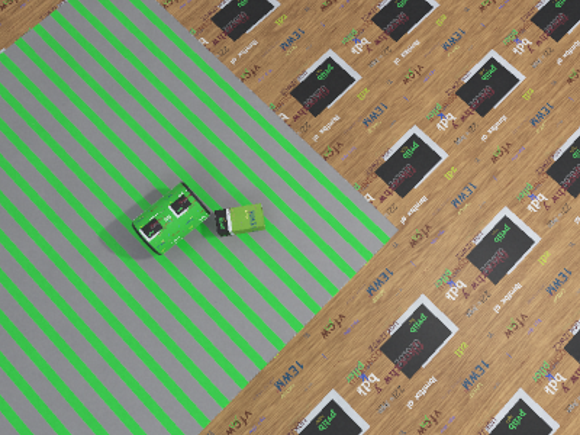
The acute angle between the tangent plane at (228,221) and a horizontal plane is 0 degrees.
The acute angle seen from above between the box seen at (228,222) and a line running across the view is 9 degrees.
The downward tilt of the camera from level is 77 degrees.
